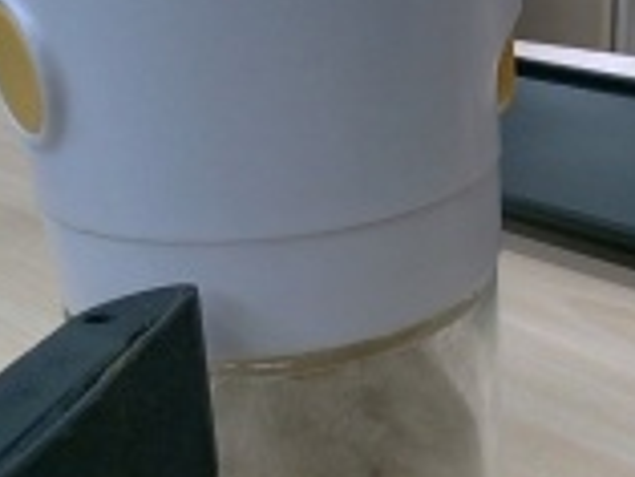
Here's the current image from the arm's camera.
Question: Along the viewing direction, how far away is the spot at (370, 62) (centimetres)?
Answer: 9.4 cm

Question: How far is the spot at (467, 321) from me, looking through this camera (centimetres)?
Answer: 11.7 cm

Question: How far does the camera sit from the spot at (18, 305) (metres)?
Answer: 0.315 m

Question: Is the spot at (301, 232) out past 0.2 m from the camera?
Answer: no

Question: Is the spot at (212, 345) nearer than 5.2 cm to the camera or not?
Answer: no

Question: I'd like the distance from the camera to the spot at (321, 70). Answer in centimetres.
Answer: 9.2 cm

